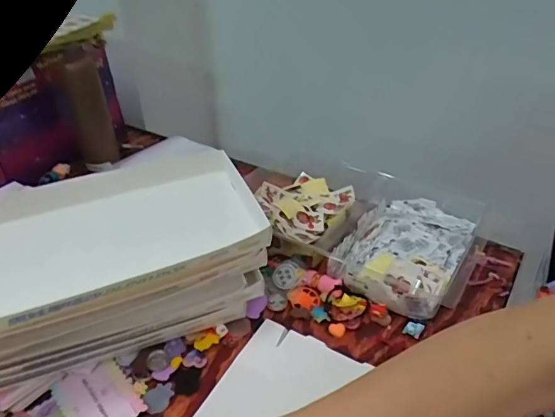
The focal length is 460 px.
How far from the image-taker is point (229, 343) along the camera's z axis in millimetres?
492

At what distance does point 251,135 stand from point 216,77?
19.0 centimetres

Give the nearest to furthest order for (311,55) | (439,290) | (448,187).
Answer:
(439,290)
(311,55)
(448,187)

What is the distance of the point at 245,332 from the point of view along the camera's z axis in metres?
0.502

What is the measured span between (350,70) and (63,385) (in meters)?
0.698

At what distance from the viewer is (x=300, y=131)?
1.165 m

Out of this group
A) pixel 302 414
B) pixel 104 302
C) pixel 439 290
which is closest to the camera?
pixel 302 414

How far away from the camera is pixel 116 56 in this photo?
1.035 meters

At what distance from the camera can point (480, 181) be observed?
1013 mm

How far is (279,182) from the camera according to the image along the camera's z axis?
29.53 inches

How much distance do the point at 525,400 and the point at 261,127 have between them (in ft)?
3.481

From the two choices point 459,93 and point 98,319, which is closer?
point 98,319

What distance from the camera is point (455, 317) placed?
51.1cm

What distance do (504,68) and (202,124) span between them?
101.4cm

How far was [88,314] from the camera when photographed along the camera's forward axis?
1.299ft

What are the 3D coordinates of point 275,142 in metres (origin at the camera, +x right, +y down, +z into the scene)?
(-0.006, -0.185, 1.290)

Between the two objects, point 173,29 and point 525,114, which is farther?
point 173,29

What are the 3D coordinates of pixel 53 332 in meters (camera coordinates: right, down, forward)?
(-0.190, 0.105, 0.391)

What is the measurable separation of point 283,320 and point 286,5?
0.712 m

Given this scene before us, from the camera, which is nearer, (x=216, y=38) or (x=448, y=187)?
(x=448, y=187)

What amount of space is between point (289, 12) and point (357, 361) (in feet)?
2.510

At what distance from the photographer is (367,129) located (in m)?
0.993

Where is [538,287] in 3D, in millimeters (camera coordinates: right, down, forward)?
(451, 136, 799)
